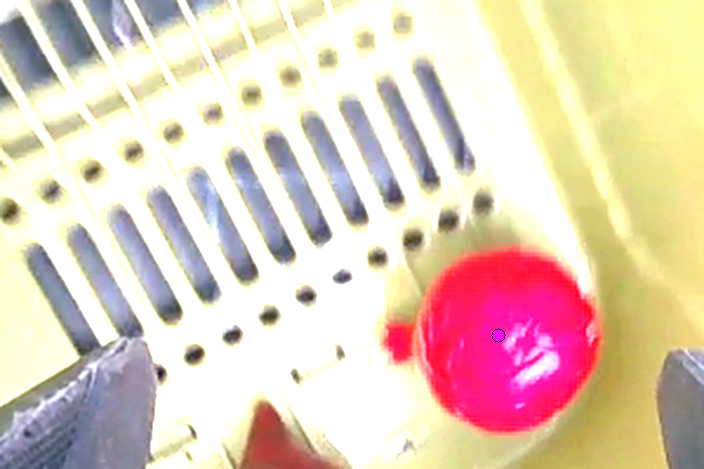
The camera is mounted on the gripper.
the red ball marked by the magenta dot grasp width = 6.5 cm
